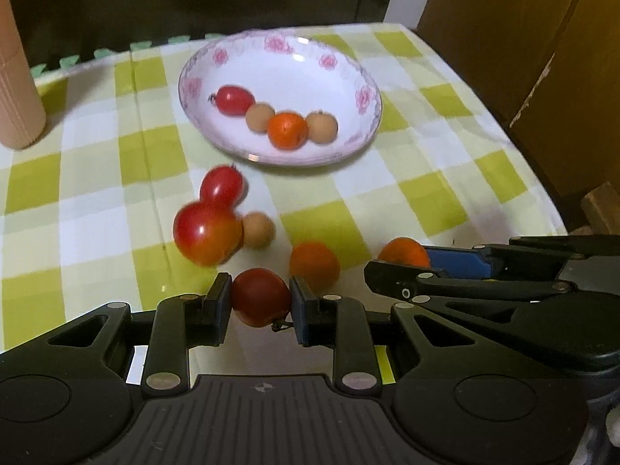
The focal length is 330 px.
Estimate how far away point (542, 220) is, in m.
0.267
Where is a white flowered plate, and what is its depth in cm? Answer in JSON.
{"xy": [335, 61], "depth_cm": 31.8}
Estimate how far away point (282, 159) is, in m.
0.260
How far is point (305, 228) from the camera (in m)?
0.247
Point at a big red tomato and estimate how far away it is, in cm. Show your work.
Pixel: (207, 233)
Edges: (173, 234), (243, 234)
Size in the image = 243 - 173 = 70 px
True size ~ 4.4 cm
Depth = focal length * true size / size in the image = 330 * 4.4 / 70 = 20.7 cm
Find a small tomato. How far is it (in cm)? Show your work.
Pixel: (222, 184)
Edges: (203, 178), (245, 192)
Size in the image = sqrt((245 - 203)**2 + (192 - 178)**2) = 44 px
True size ~ 3.2 cm
Depth = focal length * true size / size in the image = 330 * 3.2 / 44 = 24.0 cm
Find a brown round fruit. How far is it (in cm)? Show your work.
Pixel: (258, 230)
Edges: (257, 211), (260, 249)
Size in the image = sqrt((260 - 257)**2 + (249 - 211)**2) = 38 px
True size ~ 2.6 cm
Depth = focal length * true size / size in the image = 330 * 2.6 / 38 = 22.6 cm
